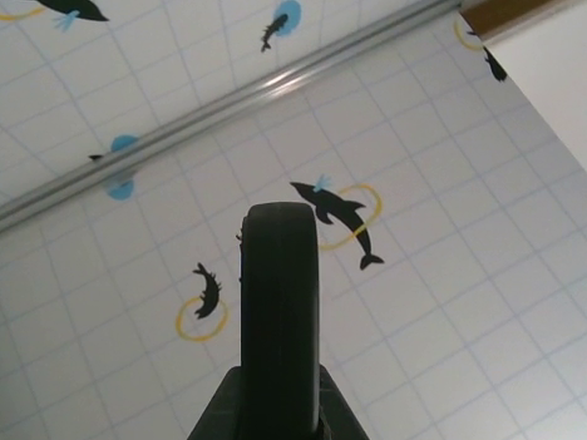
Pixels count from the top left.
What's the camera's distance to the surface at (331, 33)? The camera is 82.1 centimeters from the surface at (331, 33).
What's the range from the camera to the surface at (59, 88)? Estimated at 61.6 centimeters.
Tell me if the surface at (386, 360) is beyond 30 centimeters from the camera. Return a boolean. True
